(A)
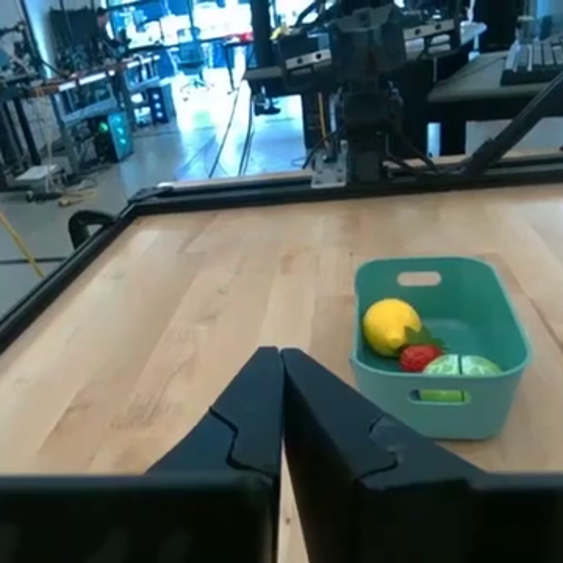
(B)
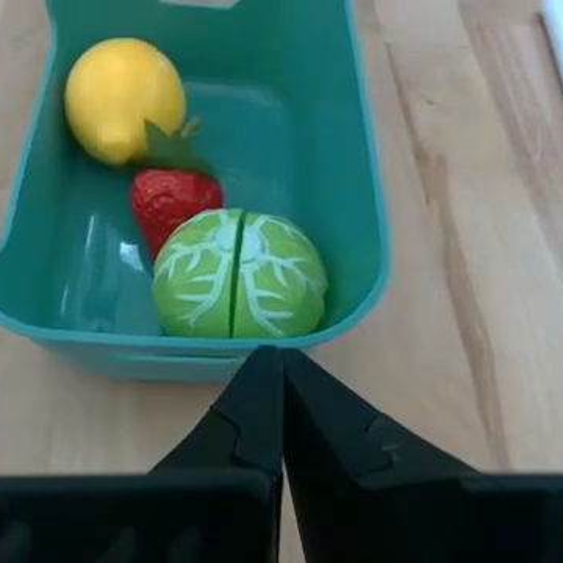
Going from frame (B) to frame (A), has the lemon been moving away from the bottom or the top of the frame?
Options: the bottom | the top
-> the top
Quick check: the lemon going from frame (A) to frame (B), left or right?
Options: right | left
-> left
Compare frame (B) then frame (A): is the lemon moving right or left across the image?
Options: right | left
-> right
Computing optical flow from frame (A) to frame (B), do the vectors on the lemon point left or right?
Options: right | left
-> left
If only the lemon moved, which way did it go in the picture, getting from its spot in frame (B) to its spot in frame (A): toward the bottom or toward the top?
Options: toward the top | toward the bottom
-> toward the bottom
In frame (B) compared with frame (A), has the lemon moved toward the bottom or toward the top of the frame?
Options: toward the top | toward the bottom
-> toward the top
